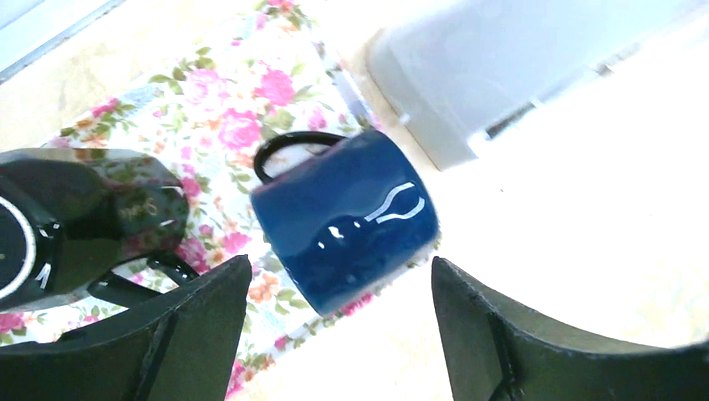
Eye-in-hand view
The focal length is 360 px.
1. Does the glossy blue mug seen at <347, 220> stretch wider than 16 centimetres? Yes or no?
No.
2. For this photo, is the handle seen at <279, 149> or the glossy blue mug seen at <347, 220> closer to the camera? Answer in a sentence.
The glossy blue mug is closest.
